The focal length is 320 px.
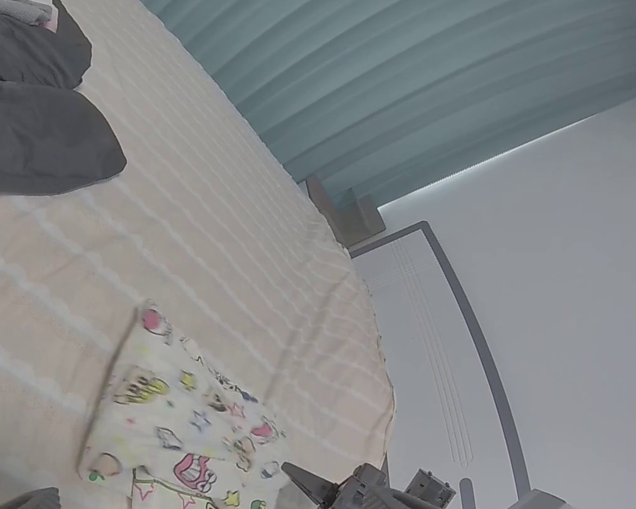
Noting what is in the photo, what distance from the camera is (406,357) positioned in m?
1.221

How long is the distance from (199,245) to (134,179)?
0.154m

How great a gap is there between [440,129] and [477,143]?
0.245 meters

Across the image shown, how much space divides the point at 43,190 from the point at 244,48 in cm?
140.1

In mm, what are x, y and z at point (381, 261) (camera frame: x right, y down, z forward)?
(311, 30, 1649)

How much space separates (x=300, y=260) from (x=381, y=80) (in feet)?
3.555

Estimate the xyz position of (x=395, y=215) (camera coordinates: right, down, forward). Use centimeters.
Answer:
(42.5, -21.7, 186.4)

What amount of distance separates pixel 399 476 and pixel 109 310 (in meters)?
1.016

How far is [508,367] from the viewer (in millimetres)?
1044

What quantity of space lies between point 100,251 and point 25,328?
0.467 feet

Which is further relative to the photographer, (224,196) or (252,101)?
(252,101)

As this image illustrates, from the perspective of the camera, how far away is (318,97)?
1585 millimetres

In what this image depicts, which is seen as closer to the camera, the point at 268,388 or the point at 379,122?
the point at 268,388

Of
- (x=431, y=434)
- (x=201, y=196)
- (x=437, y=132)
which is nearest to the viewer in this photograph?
(x=201, y=196)

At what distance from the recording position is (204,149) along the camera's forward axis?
2.486 feet

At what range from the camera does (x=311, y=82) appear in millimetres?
1534

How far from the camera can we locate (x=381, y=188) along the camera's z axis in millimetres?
1974

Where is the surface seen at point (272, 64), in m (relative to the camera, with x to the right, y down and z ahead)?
(-0.156, -0.883, 1.449)

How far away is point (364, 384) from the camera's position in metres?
0.841

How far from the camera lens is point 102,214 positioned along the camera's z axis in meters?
0.352

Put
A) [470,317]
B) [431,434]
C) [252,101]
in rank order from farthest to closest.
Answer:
[252,101] → [470,317] → [431,434]

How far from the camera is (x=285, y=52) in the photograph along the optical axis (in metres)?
1.427

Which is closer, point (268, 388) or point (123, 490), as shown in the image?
point (123, 490)
